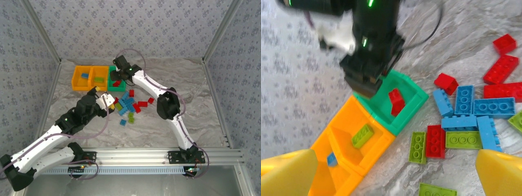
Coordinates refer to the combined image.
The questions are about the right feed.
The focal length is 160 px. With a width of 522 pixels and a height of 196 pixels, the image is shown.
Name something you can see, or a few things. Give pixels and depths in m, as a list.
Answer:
- red brick (435, 141): 0.324 m
- lime brick (417, 147): 0.339 m
- blue brick (332, 159): 0.466 m

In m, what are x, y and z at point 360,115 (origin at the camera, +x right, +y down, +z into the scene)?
(-0.102, 0.053, 0.497)

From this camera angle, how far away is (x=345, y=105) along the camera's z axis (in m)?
0.46

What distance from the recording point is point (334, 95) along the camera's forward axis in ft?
2.04

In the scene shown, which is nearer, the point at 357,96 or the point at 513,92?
the point at 513,92

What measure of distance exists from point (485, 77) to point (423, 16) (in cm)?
36.1

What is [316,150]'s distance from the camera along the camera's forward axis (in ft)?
1.54

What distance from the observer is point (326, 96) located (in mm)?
606

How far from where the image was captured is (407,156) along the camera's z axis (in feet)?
1.18

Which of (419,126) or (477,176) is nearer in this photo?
(477,176)

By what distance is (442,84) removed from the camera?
0.36m

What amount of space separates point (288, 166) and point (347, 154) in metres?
0.34

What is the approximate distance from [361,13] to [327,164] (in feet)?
1.45

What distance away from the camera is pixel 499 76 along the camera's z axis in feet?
1.00

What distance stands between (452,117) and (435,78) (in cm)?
12.6

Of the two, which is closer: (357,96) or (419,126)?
(419,126)

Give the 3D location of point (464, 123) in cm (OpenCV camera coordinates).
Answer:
(12.9, 4.6, 28.9)

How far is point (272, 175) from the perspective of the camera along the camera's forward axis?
0.06 meters
